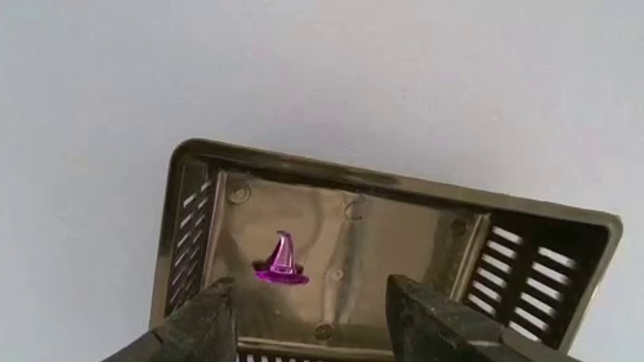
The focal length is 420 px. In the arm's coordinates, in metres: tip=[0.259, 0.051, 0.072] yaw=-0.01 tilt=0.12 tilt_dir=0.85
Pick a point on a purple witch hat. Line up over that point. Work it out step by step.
Purple witch hat: at (280, 258)
Spot straight below the gripper: (283, 231)
Offset right in the picture ~ -0.001 m
Offset up in the picture ~ -0.011 m
Picture right, in the arm's axes = (cos(yaw), sin(yaw)) = (cos(-0.01), sin(-0.01)) = (1.000, -0.010)
Picture up, in the arm's axes = (-sin(yaw), cos(yaw)) = (0.010, 1.000)
Move = offset right * picture right + offset up * picture up = -0.001 * (1.000, -0.010) + (-0.011) * (0.010, 1.000) = (-0.001, -0.011) m
New position = tip + move = (0.259, 0.051) + (-0.001, -0.011) = (0.258, 0.040) m
Length of the move = sqrt((-0.001)**2 + (-0.011)**2) = 0.011 m
Lined up before moving (within 0.02 m)? 0.011 < 0.02, so yes
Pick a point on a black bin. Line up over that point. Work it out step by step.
Black bin: at (376, 277)
Spot straight below the gripper: (283, 231)
Offset right in the picture ~ 0.044 m
Offset up in the picture ~ -0.024 m
Picture right, in the arm's axes = (cos(yaw), sin(yaw)) = (cos(-0.01), sin(-0.01)) = (1.000, -0.010)
Picture up, in the arm's axes = (-sin(yaw), cos(yaw)) = (0.010, 1.000)
Move = offset right * picture right + offset up * picture up = 0.044 * (1.000, -0.010) + (-0.024) * (0.010, 1.000) = (0.044, -0.024) m
New position = tip + move = (0.259, 0.051) + (0.044, -0.024) = (0.303, 0.027) m
Length of the move = sqrt(0.044**2 + (-0.024)**2) = 0.050 m
Lined up before moving (within 0.02 m)? 0.050 >= 0.02, so no
